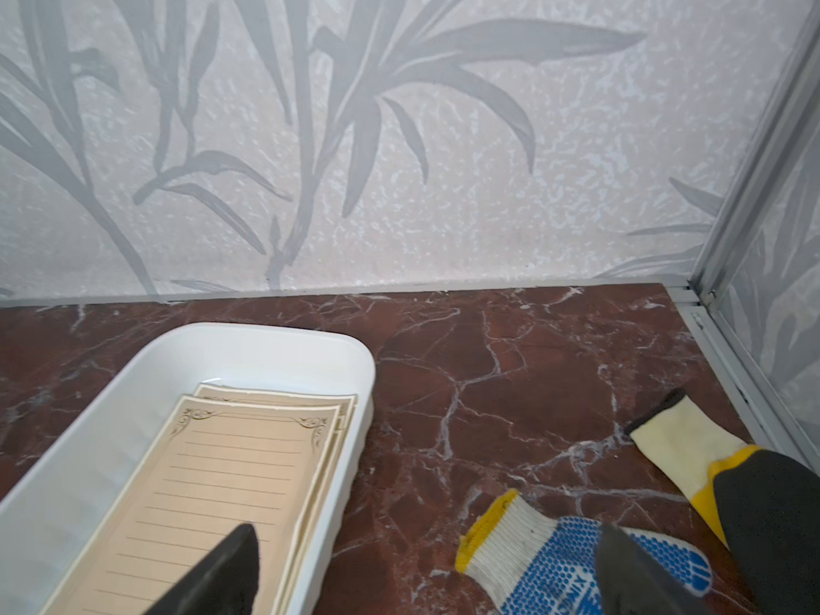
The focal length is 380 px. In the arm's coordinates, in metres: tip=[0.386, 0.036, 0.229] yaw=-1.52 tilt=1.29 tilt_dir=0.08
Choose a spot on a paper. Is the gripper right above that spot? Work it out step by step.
Paper: at (230, 466)
Going straight down, the gripper lands: below the picture
Gap right in the picture ≈ -0.208 m
Gap up in the picture ≈ 0.142 m
Picture right, in the arm's axes = (cos(yaw), sin(yaw)) = (cos(-1.52), sin(-1.52)) = (0.051, -0.999)
Picture up, in the arm's axes = (-sin(yaw), cos(yaw)) = (0.999, 0.051)
Move = gap right × picture right + gap up × picture up = -0.208 × (0.051, -0.999) + 0.142 × (0.999, 0.051) = (0.131, 0.215) m
Goal = tip + move = (0.386, 0.036) + (0.131, 0.215) = (0.517, 0.251) m
Distance to move = √(0.131² + 0.215²) = 0.252 m
Lined up (within 0.02 m)? 0.252 ≥ 0.02, so no
